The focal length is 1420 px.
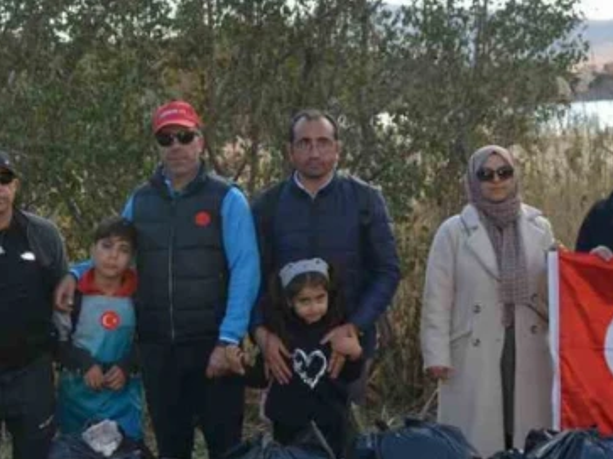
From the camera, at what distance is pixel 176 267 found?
578cm

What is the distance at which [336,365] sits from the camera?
5688 mm

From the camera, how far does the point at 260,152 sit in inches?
346

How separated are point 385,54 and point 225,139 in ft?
3.59

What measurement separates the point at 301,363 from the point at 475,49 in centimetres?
382

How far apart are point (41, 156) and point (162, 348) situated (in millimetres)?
2534

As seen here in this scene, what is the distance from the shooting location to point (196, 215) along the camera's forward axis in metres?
5.80

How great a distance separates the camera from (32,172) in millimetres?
8047

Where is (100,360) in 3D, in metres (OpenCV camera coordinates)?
(-0.84, 0.54, 5.78)

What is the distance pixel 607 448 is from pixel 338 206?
4.67 feet

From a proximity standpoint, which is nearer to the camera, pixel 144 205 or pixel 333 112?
pixel 144 205

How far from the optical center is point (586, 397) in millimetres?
6273

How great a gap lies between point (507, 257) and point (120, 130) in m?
2.85

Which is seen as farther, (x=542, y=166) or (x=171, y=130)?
(x=542, y=166)

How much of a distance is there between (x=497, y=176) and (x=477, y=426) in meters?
1.07

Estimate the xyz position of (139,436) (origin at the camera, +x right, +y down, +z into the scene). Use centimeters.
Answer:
(-70, 87, 594)

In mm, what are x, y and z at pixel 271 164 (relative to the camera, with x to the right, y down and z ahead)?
(-222, -396, 8761)

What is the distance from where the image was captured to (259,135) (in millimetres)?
8690

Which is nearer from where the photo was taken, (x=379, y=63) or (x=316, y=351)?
(x=316, y=351)

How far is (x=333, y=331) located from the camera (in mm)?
5658

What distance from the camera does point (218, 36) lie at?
8.51 m
